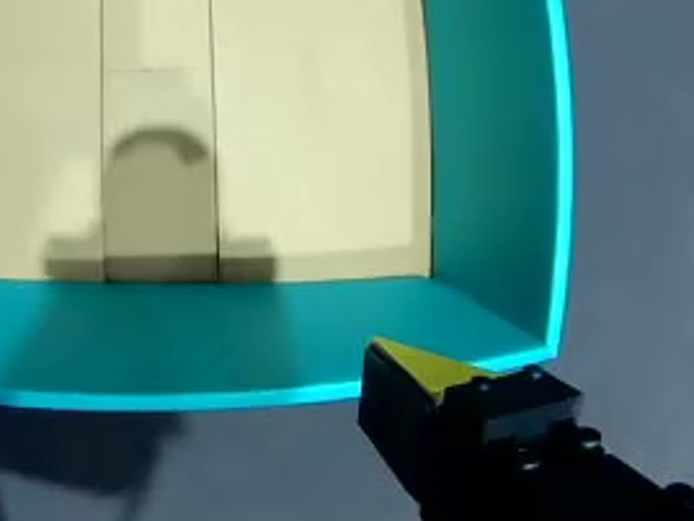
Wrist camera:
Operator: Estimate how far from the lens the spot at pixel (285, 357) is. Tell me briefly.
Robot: 24.4 cm or so.
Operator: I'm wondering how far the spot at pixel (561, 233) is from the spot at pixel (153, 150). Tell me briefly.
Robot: Approximately 23.1 cm.
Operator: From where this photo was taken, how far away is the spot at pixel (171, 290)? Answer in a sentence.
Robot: The camera is 31.1 cm from the spot at pixel (171, 290).
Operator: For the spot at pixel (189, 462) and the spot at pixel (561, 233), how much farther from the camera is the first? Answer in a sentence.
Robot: Depth difference is 11.7 cm.
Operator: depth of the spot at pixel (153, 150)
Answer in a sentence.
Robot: It's roughly 30.4 cm from the lens.
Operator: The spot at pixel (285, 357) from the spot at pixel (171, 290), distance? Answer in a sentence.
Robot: It comes to 10.4 cm.
